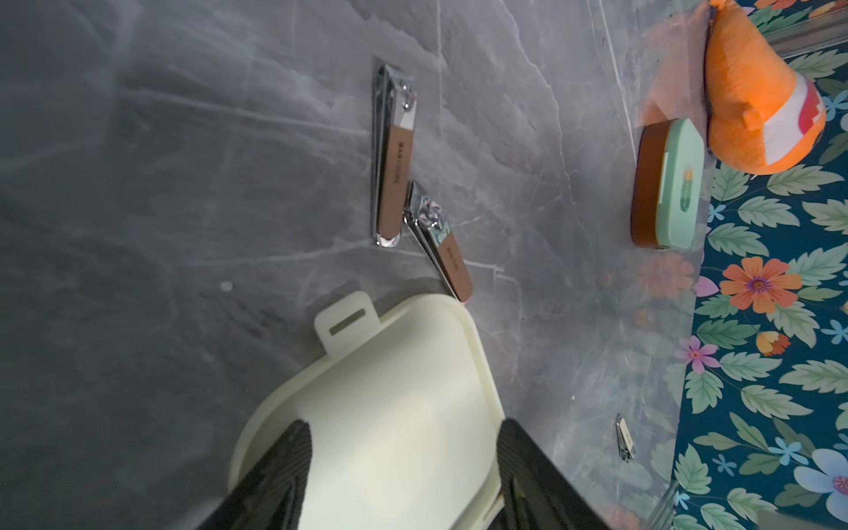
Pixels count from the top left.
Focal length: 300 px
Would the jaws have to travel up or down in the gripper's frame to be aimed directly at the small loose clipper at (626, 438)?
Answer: down
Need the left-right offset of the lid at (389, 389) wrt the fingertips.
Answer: left: 0.8 centimeters
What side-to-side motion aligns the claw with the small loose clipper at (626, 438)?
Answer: right: 23.4 centimeters
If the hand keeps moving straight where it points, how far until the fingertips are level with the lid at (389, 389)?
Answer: approx. 2.5 centimeters
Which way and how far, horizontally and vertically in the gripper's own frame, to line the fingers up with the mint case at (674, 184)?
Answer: right: 23.6 centimeters and up: 3.1 centimeters
